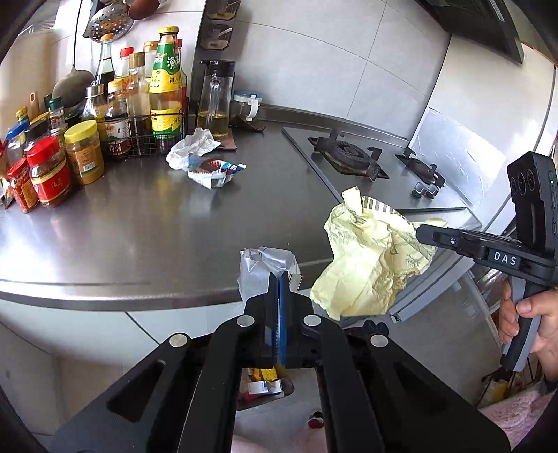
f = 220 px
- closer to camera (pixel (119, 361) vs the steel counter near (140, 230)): The steel counter near (140, 230)
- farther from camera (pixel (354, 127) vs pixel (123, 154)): Pixel (354, 127)
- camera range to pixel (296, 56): 54.4 centimetres
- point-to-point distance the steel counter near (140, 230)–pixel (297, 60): 67.5 centimetres
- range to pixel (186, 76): 40.0 centimetres
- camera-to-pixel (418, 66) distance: 62.8 centimetres
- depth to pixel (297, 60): 55.5 centimetres
